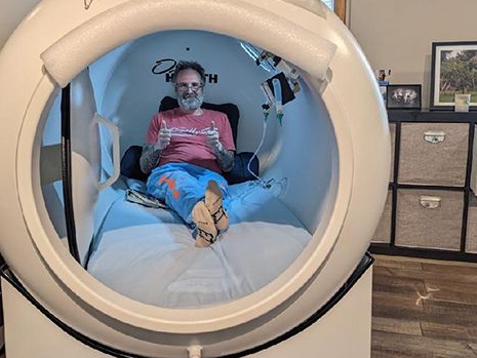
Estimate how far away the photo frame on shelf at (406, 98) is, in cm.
261.7
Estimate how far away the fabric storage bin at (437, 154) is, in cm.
238.3
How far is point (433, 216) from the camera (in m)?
2.44
